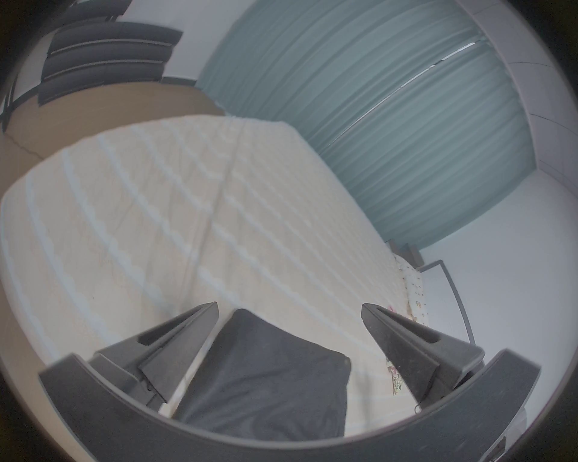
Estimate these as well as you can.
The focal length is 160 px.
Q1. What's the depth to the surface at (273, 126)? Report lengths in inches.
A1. 30.3 inches

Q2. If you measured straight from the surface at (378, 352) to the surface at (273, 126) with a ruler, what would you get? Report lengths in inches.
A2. 45.0 inches

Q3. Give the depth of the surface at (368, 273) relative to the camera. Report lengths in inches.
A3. 26.1 inches

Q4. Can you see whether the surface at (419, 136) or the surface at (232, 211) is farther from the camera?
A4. the surface at (419, 136)

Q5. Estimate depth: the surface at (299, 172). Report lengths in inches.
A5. 25.3 inches

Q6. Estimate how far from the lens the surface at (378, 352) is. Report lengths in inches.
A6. 16.3 inches

